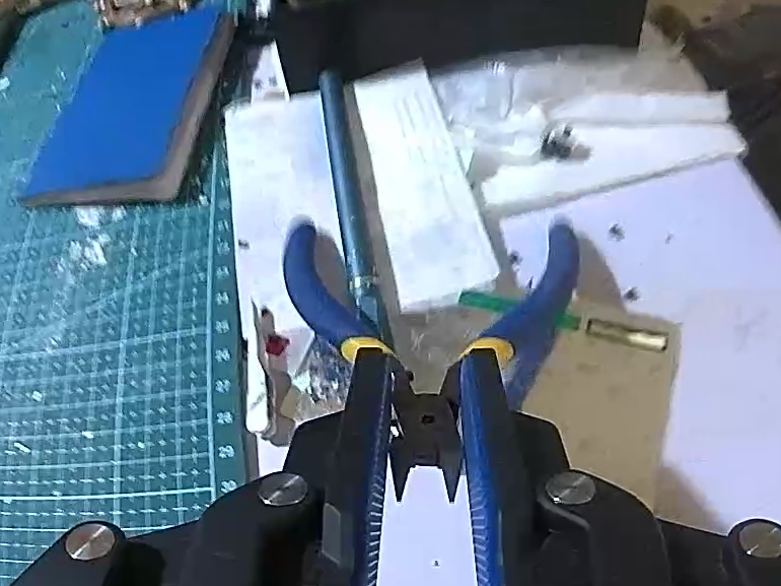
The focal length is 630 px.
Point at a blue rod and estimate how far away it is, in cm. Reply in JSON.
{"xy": [345, 177], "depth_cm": 20.6}
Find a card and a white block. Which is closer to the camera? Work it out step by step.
Card: at (619, 400), depth ≈ 16.0 cm
White block: at (426, 187), depth ≈ 20.6 cm
Depths: 16.0 < 20.6
Closer: card
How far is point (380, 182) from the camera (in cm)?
20.7
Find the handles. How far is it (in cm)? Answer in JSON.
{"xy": [314, 283], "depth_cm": 16.6}
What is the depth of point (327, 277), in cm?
18.7
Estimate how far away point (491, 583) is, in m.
0.065
